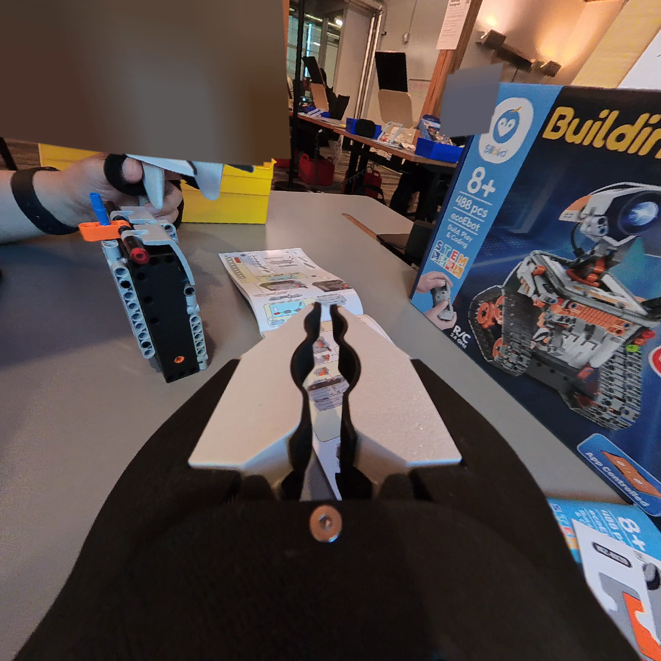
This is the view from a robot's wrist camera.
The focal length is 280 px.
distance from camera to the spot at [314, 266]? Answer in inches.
15.6in from the camera.

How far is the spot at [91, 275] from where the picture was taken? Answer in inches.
Looks like 11.8in.

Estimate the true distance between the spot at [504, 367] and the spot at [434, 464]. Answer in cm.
24.8cm

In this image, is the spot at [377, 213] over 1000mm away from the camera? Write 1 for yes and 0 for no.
0

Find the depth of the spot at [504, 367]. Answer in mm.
It's 267mm away.

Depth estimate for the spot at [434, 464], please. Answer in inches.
2.5in or so.

